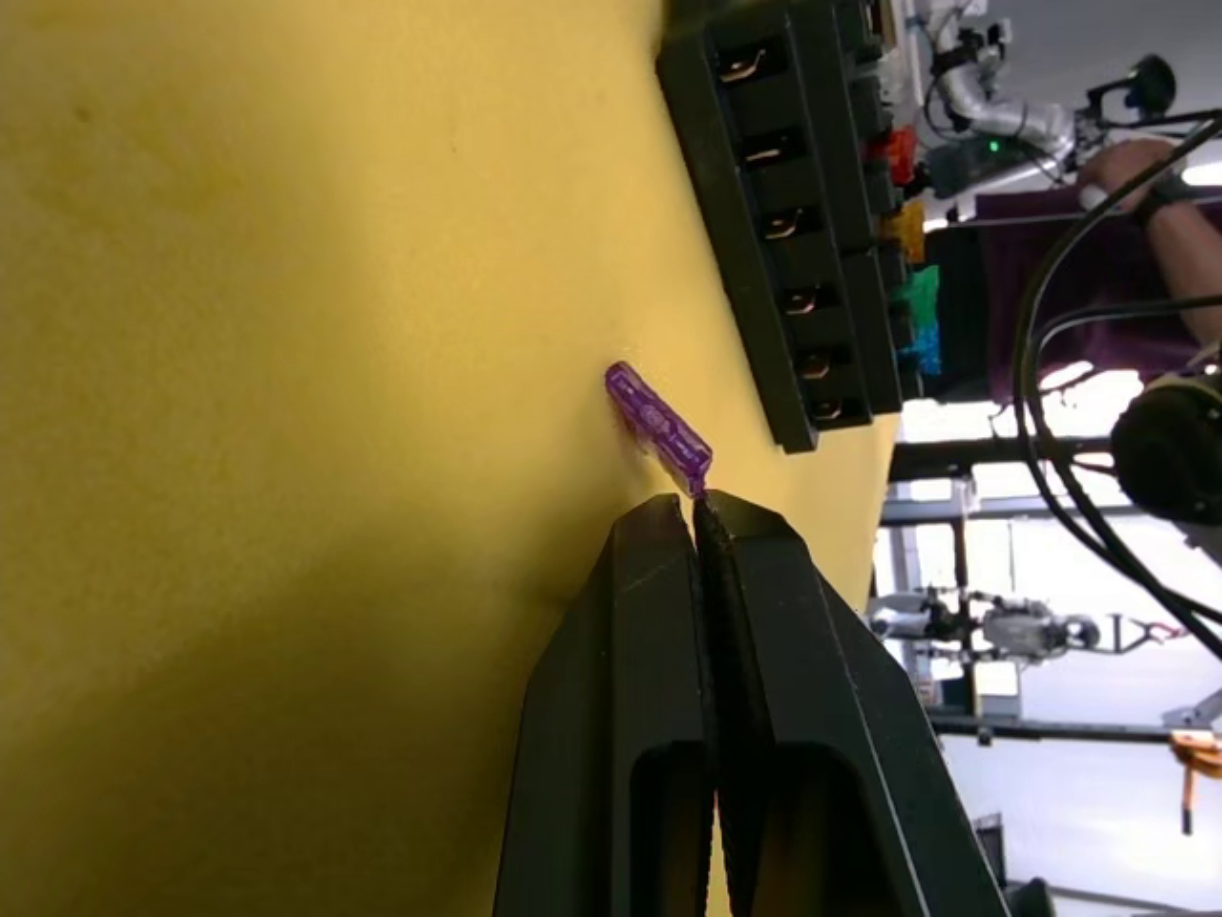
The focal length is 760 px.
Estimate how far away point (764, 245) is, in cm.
14.6
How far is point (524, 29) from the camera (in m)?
0.09
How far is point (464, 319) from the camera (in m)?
0.08
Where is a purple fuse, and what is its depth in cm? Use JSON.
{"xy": [657, 425], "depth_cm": 10.4}
